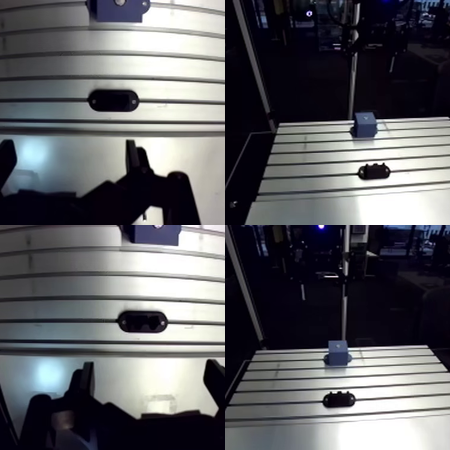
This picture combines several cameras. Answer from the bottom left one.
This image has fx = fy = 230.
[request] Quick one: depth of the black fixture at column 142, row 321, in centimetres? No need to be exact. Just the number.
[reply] 47
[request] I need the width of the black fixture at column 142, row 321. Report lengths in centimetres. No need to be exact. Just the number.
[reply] 5
